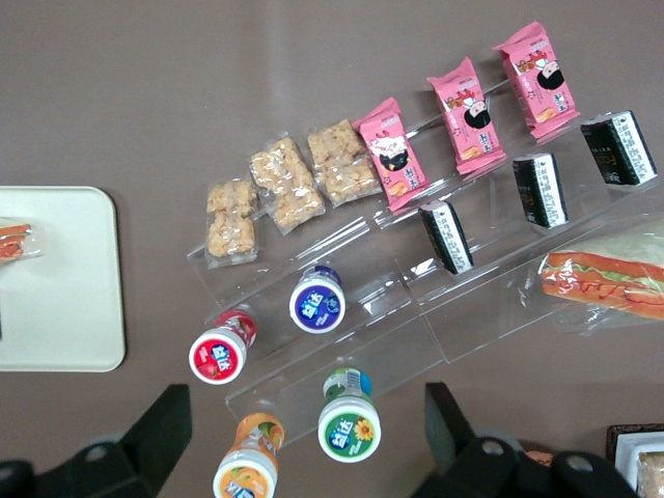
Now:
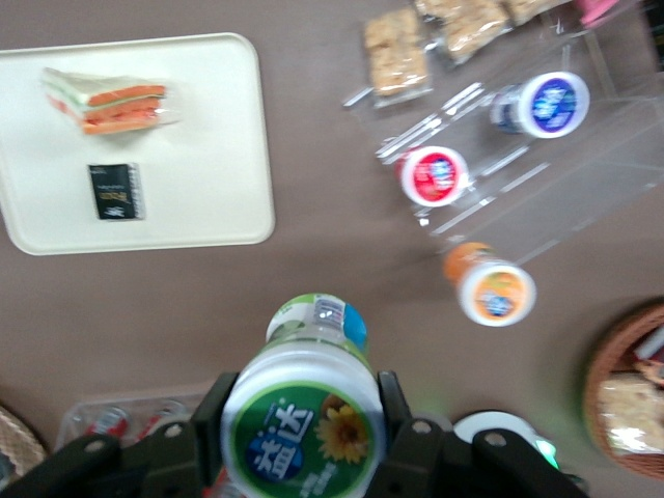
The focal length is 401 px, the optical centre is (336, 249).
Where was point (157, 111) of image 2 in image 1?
[21, 246]
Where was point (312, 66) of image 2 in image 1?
[165, 219]
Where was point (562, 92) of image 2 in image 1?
[320, 298]
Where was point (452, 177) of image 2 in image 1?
[229, 361]
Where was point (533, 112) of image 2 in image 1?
[300, 311]
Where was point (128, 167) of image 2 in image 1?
out of view
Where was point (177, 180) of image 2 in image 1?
[36, 307]
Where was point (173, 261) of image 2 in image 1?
[27, 382]
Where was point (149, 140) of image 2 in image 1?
[12, 270]
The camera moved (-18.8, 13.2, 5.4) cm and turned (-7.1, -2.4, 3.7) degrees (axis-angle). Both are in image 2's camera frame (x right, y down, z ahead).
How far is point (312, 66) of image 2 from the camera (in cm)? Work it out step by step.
Match in image 1: (165, 219)
Lens distortion: small
With the camera's turn undone = (165, 219) rotated by (7.1, 2.4, -3.7) degrees = (179, 180)
Disparity in x = 179 - 312 = -133 px
Pixels from centre = 179 - 336 = -157 px
Depth = (focal length · move right - pixels from centre · move ahead) / disparity = (401 · (-18.8) - (-157) · 5.4) / (-133) = (-7538.8 - (-847.8)) / (-133) = -6691 / (-133) = 50.3 cm
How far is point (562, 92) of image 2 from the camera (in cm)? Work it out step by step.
Match in image 1: (320, 298)
Lens distortion: small
With the camera's turn undone = (320, 298) rotated by (7.1, 2.4, -3.7) degrees = (338, 248)
Disparity in x = 338 - 562 = -224 px
Pixels from centre = 338 - 336 = 2 px
Depth = (focal length · move right - pixels from centre · move ahead) / disparity = (401 · (-18.8) - 2 · 5.4) / (-224) = (-7538.8 - 10.8) / (-224) = -7549.6 / (-224) = 33.7 cm
